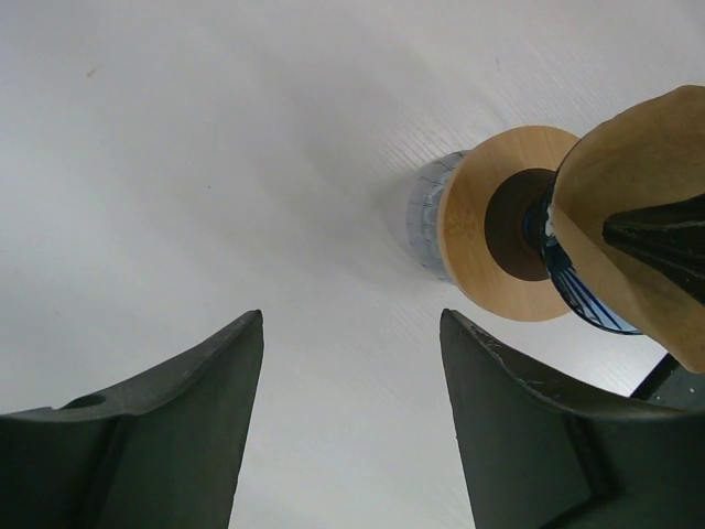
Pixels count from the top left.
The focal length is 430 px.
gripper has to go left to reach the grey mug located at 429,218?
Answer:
no
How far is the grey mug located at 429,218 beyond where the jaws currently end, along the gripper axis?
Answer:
For the fingertips to be even with the grey mug located at 429,218, the arm must advance 0.134 m.
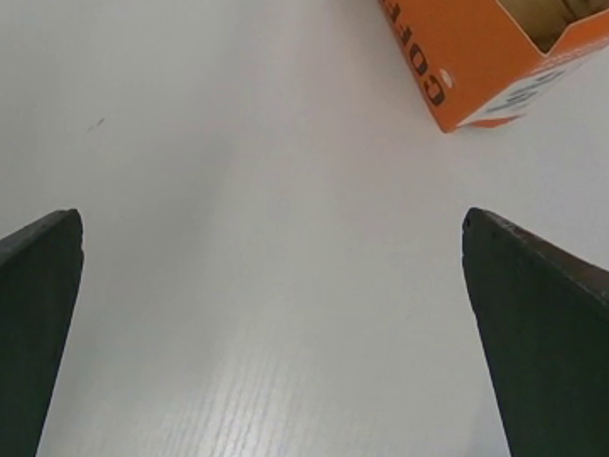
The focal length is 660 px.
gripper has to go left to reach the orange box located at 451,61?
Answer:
no
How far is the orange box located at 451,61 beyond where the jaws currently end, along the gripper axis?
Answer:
For the fingertips to be even with the orange box located at 451,61, the arm must advance 0.159 m.
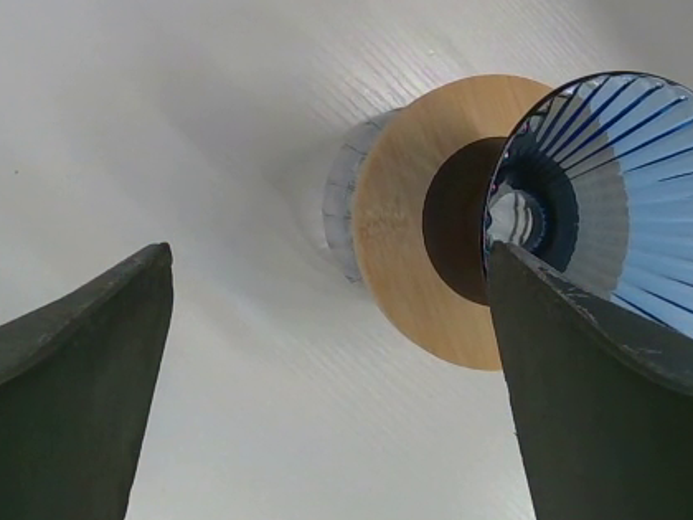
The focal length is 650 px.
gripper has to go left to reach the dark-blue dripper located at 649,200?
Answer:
no
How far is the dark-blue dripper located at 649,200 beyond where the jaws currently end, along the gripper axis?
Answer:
For the fingertips to be even with the dark-blue dripper located at 649,200, the arm must advance 0.056 m.
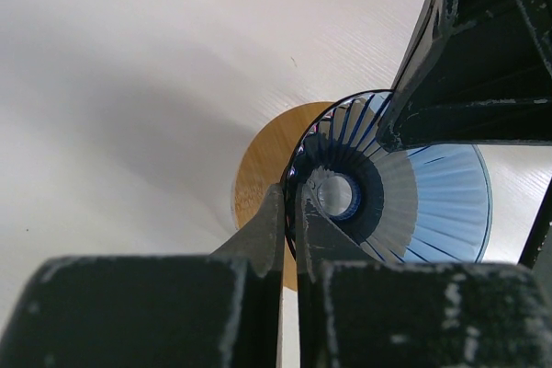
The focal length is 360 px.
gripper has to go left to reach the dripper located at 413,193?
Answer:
no
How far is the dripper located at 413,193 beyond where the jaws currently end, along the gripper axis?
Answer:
For the fingertips to be even with the dripper located at 413,193, the arm must advance 0.026 m.
